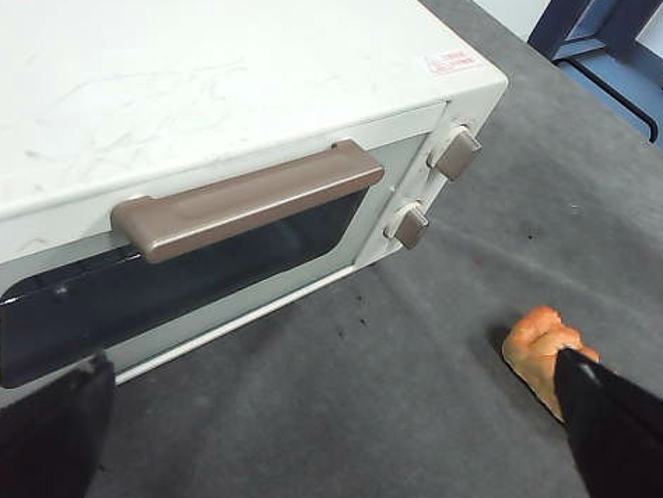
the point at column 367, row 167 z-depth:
0.31 m
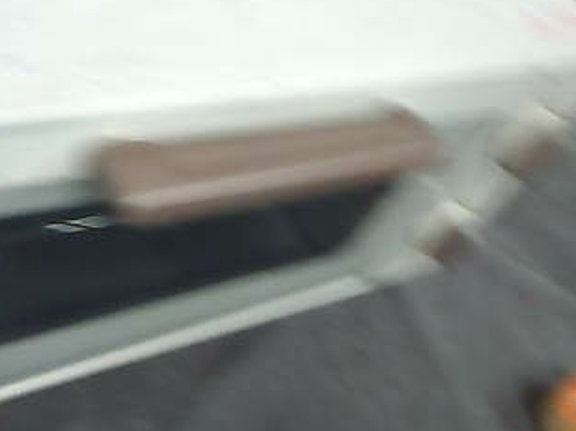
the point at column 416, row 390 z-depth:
0.49 m
